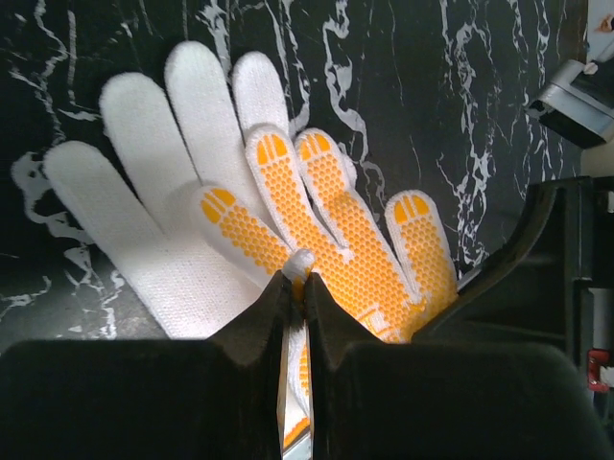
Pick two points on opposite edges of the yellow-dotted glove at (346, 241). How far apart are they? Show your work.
Real size ≈ 13.1 cm
Endpoints: (258, 188), (448, 304)
Apparent size = √((448 − 258)² + (304 − 188)²) = 223 px
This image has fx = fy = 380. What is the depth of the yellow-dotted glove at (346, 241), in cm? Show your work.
Distance from the camera = focal length × real size / apparent size = 380 × 13.1 / 223 = 22.3 cm
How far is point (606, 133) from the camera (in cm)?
17.8
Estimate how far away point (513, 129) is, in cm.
37.0
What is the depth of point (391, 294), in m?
0.23
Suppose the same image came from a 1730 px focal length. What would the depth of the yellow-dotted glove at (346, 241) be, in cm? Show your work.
Distance from the camera = focal length × real size / apparent size = 1730 × 13.1 / 223 = 101.6 cm
